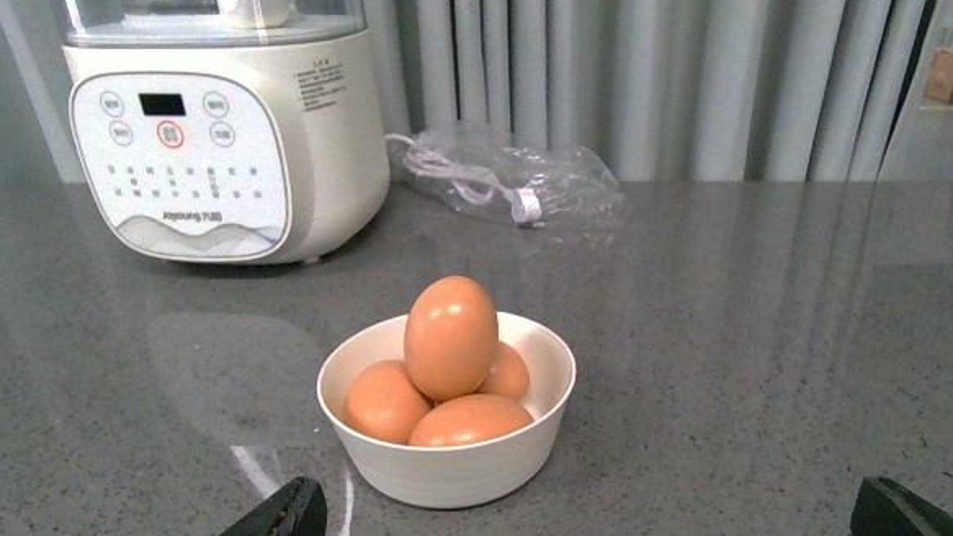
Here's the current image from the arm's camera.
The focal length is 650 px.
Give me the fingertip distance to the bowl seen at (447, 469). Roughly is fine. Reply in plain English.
16 cm.

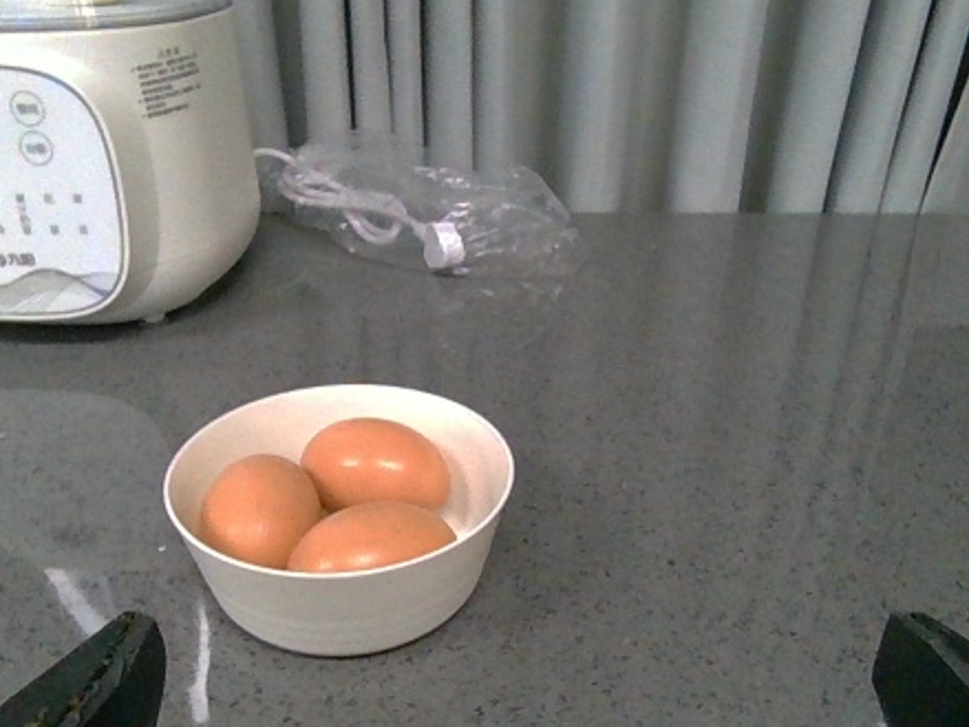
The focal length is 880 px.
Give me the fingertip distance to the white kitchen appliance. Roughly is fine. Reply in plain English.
42 cm.

